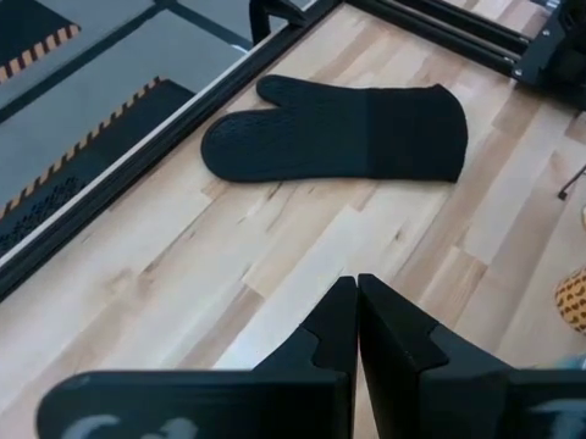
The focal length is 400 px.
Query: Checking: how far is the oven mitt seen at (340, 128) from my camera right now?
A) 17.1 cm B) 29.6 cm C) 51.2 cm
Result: C
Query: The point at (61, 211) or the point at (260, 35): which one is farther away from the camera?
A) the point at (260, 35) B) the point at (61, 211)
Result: A
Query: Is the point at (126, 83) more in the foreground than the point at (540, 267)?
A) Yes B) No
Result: B
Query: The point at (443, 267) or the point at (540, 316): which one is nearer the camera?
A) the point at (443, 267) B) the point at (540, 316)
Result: B
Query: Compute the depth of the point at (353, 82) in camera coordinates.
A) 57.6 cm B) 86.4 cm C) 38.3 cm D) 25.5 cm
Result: A
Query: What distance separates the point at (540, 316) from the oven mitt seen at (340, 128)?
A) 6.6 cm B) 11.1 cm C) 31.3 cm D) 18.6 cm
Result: C
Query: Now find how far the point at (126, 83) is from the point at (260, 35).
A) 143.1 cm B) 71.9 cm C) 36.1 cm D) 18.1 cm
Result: A
